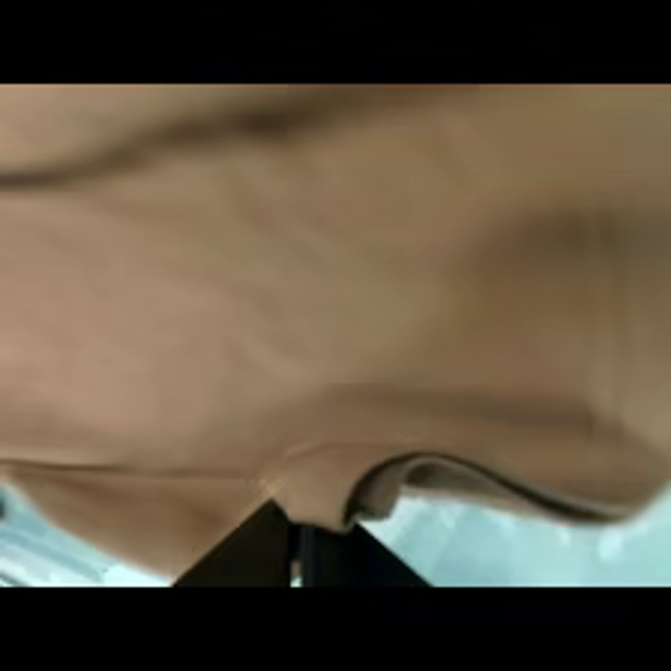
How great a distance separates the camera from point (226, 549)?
0.493 ft
